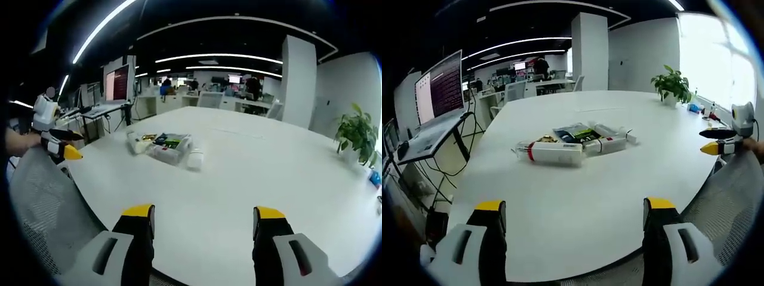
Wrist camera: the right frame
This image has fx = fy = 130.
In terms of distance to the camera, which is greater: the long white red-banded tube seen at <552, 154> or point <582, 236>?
the long white red-banded tube seen at <552, 154>
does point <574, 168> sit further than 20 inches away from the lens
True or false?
false
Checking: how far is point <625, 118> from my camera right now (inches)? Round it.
~21 inches
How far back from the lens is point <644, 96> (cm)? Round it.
~110 centimetres
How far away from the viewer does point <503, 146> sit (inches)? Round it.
~15 inches
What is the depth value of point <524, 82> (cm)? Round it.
~166 centimetres
